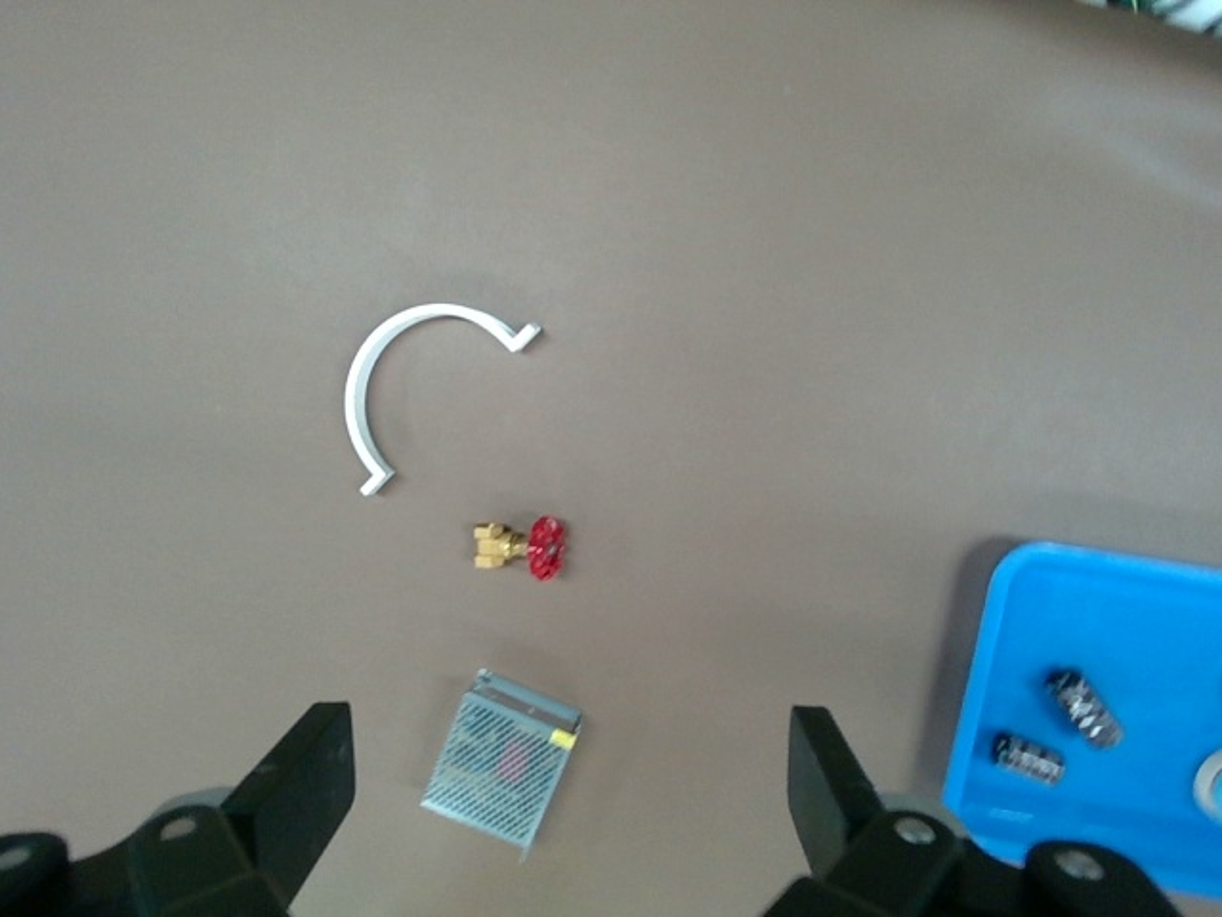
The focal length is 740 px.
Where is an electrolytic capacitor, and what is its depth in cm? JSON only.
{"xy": [1072, 688], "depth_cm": 59.6}
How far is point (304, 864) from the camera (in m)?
0.127
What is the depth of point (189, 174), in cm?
62.2
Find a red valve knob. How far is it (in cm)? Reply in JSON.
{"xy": [545, 549], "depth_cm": 59.0}
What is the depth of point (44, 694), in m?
0.679
